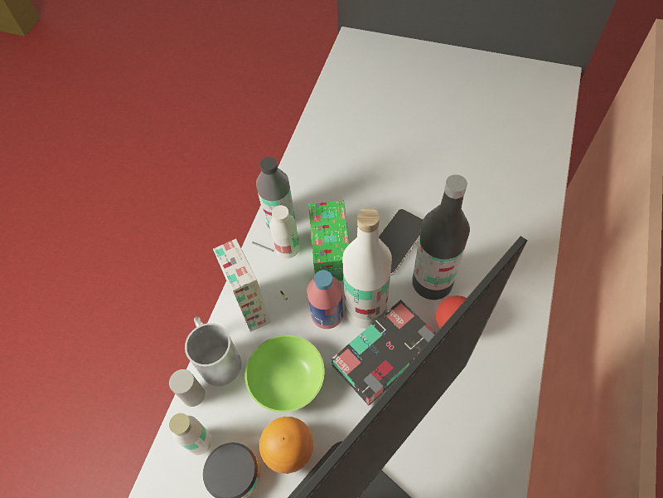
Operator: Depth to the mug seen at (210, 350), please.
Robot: 1000 mm
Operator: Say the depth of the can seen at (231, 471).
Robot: 865 mm
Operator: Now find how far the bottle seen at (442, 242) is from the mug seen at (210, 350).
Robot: 447 mm
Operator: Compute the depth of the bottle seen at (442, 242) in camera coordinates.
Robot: 874 mm
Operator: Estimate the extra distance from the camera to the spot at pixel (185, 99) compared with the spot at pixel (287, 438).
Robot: 1417 mm
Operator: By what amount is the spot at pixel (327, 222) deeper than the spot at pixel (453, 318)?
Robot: 528 mm
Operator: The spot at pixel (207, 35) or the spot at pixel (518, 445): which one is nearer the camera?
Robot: The spot at pixel (518, 445)
